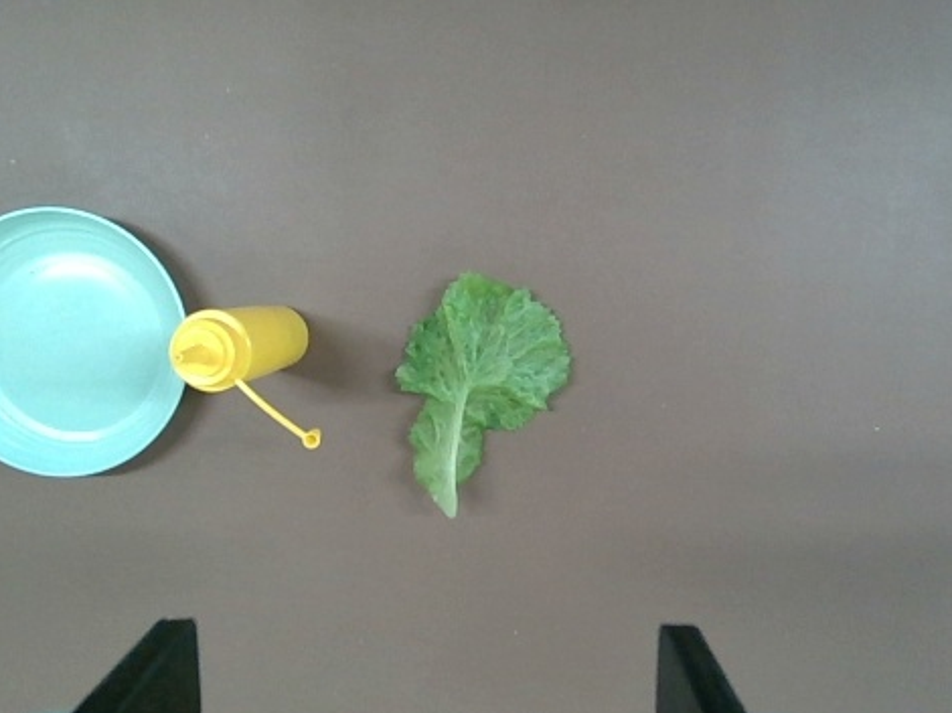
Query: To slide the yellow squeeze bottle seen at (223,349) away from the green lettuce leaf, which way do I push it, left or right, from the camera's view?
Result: Left.
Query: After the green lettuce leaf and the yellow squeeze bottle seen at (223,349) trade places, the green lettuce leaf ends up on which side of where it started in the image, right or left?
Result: Left.
